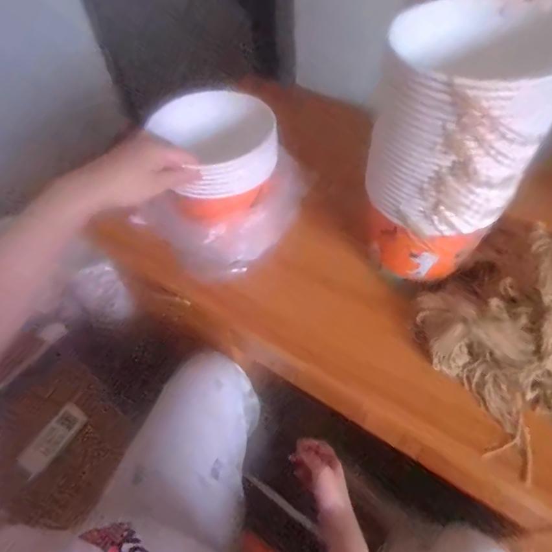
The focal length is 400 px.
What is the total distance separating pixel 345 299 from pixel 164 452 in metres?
0.36

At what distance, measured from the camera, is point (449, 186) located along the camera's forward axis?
396 millimetres

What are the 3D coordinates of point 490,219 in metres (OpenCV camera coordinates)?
(0.235, -0.062, 0.442)

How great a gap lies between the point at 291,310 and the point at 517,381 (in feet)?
0.99

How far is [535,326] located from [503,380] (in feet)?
0.23

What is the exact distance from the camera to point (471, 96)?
0.32 m

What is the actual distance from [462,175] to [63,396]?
0.88 metres

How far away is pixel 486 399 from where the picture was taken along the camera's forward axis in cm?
46.0

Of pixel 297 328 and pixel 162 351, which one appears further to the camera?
pixel 162 351

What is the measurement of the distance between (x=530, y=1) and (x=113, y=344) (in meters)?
0.92

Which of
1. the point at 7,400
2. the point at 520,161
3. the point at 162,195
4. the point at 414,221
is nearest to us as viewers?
the point at 520,161

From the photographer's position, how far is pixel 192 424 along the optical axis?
64.2 centimetres

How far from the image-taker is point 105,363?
0.92 m

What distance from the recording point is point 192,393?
2.187 feet

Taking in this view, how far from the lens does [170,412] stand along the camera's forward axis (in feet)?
2.13

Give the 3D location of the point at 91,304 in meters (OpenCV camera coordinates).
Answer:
(-0.408, 0.062, 0.888)

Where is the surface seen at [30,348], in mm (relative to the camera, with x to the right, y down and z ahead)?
(-535, 159, 875)

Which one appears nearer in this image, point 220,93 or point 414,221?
point 414,221

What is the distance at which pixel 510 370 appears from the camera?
45.2 cm

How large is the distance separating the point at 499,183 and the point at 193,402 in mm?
534

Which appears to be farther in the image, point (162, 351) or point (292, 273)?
point (162, 351)

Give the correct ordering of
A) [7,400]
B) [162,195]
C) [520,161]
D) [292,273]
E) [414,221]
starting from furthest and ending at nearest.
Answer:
[7,400]
[292,273]
[162,195]
[414,221]
[520,161]

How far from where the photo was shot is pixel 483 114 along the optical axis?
32.8 centimetres
